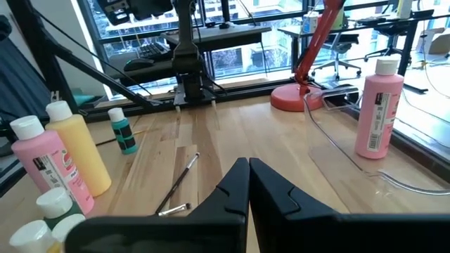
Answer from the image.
1. What distance is the pink paint bottle near (383, 86) from the robot's fingertips? [centimetres] A rough figure will do. Answer in JSON.
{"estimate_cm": 32}
2. how much do we shift the wrist sideways to center the fingers on the white cap near (27, 126)
[centimetres] A rough figure will do. Answer in JSON. Count right as positive.
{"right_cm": -26}
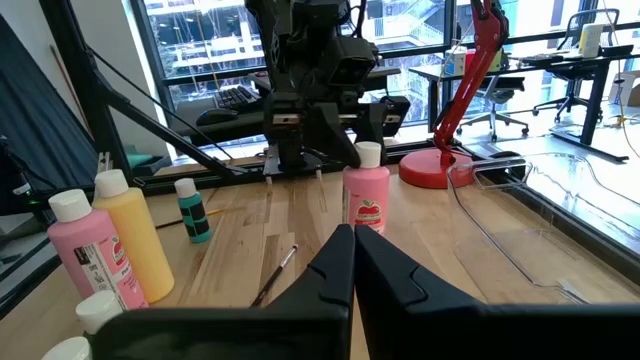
3. What distance is the white cap near (70, 205) from the robot's fingertips? [centimetres] A rough figure will do. Answer in JSON.
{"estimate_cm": 31}
4. how much do we shift the wrist sideways to center the fingers on the yellow bottle near (121, 200)
[centimetres] A rough figure will do. Answer in JSON. Count right as positive.
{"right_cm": -23}
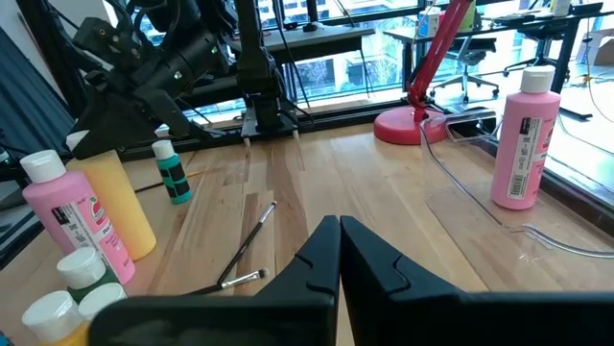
5. What distance is the pink paint bottle near (531, 105) from the robot's fingertips? [centimetres] A rough figure will do. Answer in JSON.
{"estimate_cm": 32}
6. how much do we shift the wrist sideways to center the fingers on the yellow bottle near (103, 168)
[centimetres] A rough figure will do. Answer in JSON. Use signs: + is right.
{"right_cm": -24}
